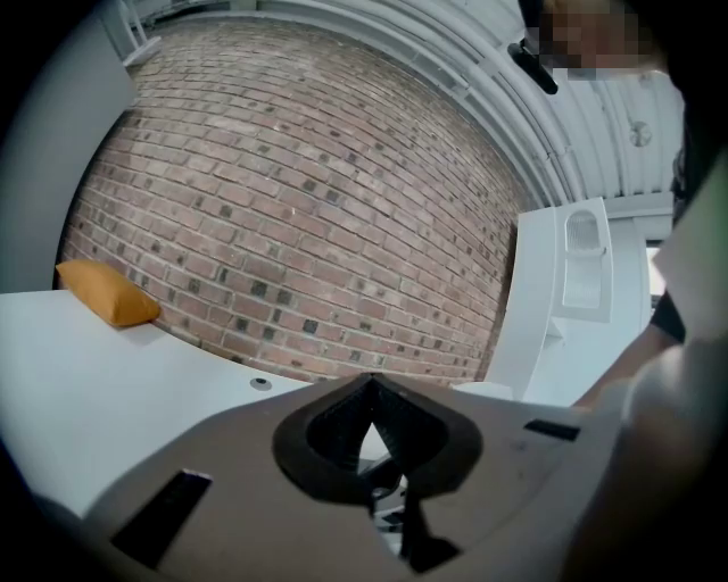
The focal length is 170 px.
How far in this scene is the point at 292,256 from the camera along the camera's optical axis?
47.4 centimetres

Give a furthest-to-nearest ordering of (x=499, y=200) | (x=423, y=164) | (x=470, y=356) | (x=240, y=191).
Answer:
(x=499, y=200) > (x=470, y=356) > (x=423, y=164) > (x=240, y=191)

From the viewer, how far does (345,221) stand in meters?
0.52

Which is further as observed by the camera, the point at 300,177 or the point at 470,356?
the point at 470,356

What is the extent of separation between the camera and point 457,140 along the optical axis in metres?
0.71

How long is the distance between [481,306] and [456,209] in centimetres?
51.2

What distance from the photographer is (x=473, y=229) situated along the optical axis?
75.5 cm

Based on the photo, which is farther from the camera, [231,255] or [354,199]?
[354,199]

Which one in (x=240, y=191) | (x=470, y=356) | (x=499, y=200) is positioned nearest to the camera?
(x=240, y=191)

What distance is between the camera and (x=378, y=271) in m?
0.57

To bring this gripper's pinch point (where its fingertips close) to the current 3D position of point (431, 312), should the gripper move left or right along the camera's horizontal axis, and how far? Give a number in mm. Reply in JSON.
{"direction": "right", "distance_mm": 263}

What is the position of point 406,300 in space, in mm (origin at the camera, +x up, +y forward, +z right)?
(-41, 624, 152)

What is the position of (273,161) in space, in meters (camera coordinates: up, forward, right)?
(0.402, 0.426, -0.289)

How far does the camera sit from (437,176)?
657mm

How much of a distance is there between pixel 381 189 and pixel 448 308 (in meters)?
0.56

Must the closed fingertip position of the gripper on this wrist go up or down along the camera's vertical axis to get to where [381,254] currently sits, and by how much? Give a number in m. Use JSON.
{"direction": "up", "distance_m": 0.175}

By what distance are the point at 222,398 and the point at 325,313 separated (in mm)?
351

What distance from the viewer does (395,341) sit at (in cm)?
61.7

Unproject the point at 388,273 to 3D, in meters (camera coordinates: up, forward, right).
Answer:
(0.056, 0.590, 0.079)

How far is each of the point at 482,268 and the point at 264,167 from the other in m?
1.04

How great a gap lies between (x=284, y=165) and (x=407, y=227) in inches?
18.62

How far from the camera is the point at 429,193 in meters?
0.64

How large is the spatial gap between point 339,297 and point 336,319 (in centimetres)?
7.3

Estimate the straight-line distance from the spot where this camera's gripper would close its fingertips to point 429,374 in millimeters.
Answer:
727

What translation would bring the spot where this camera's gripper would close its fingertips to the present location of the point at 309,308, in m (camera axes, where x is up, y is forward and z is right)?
(-0.004, 0.391, -0.176)

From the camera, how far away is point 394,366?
2.044 feet

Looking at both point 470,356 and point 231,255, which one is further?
point 470,356
